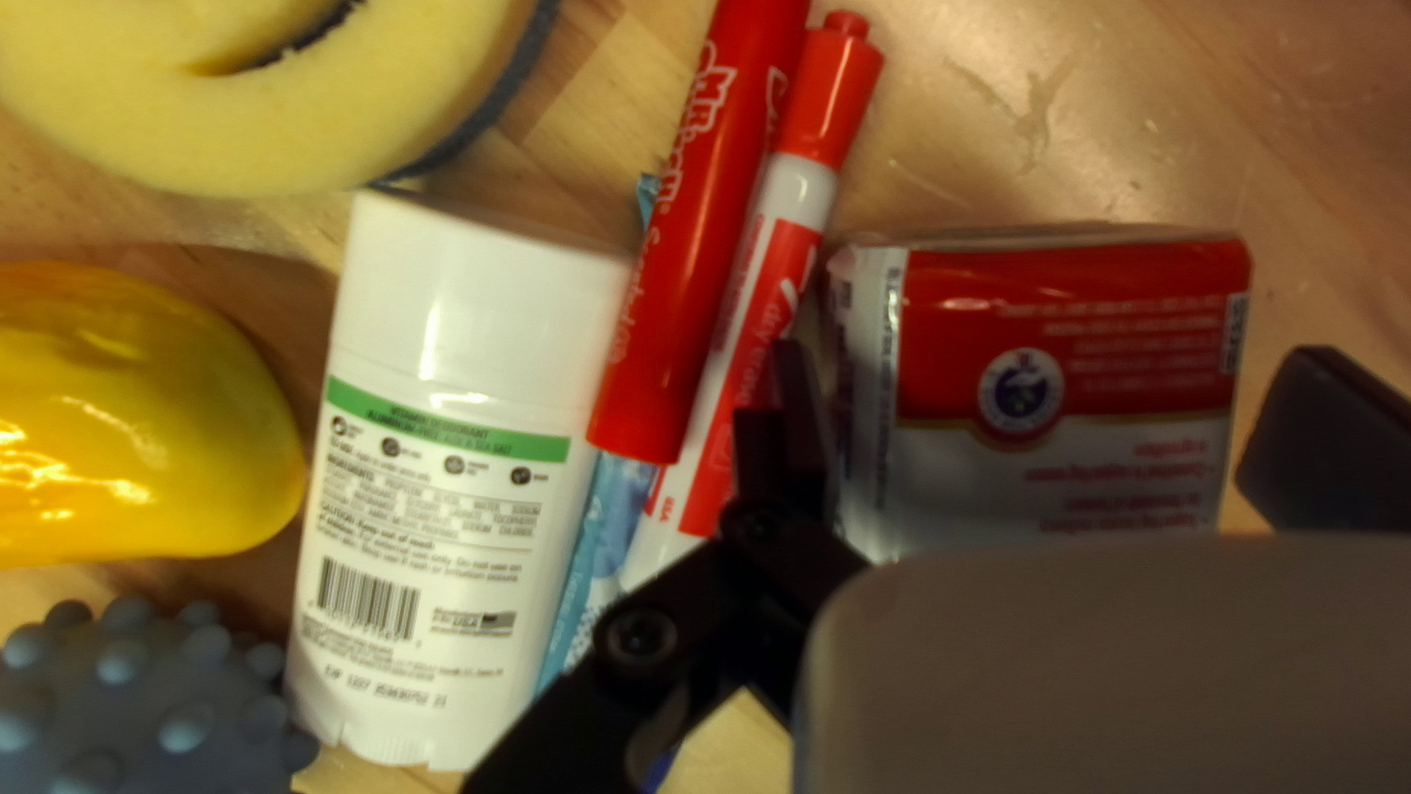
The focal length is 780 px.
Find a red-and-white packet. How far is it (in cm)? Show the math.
Pixel: (1043, 367)
Edges: (840, 400), (1235, 378)
Size in pixels = sqrt((1235 - 840)^2 + (400 - 378)^2) = 396 px
Actual size ≈ 6.7 cm
Distance = focal length * actual size / size in pixels = 780 * 6.7 / 396 = 13.2 cm
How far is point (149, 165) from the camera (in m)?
0.126
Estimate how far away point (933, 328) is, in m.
0.130
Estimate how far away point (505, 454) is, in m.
0.147
